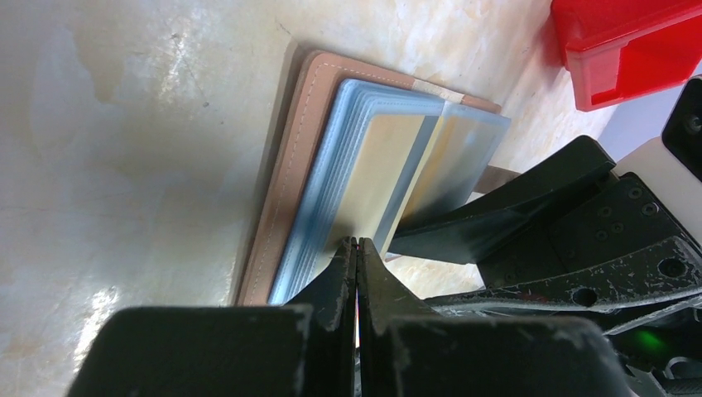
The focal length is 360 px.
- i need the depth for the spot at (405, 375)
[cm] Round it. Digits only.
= 3
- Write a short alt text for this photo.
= A black gripper reaches over an open wallet with clear, blue-edged plastic sleeves on a pale, shiny surface.
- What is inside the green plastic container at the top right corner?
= The plastic container at the top right is red, not green, and it looks empty in the part that's visible.
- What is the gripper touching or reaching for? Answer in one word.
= Wallet
